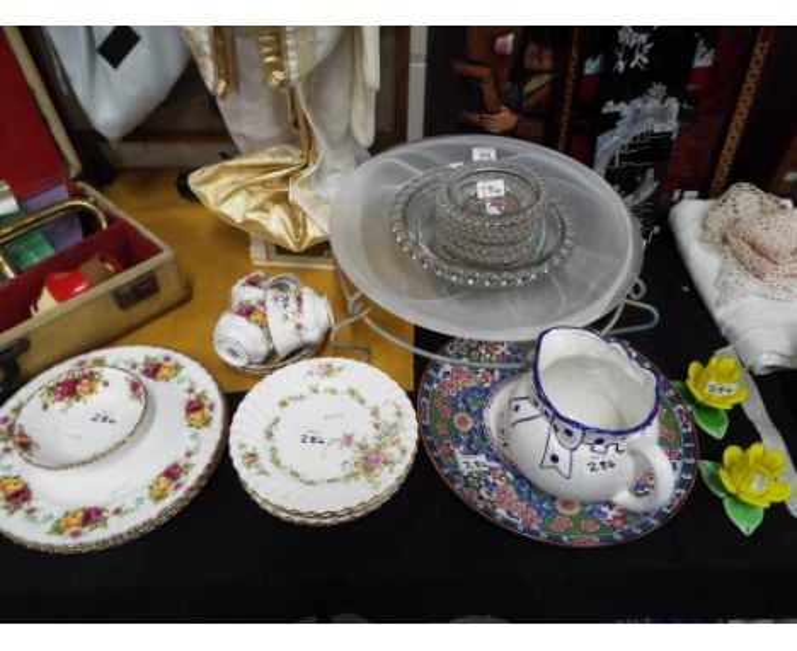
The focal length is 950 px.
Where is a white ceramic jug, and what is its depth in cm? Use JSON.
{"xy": [588, 423], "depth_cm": 103.4}
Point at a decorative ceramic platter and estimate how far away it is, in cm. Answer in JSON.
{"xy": [503, 479], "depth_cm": 106.1}
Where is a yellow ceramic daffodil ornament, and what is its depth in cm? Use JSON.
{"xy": [748, 483], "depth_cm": 106.1}
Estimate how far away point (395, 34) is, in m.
1.307
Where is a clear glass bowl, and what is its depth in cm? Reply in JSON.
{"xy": [457, 268], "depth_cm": 105.1}
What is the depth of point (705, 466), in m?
1.100
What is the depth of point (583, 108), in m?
1.279
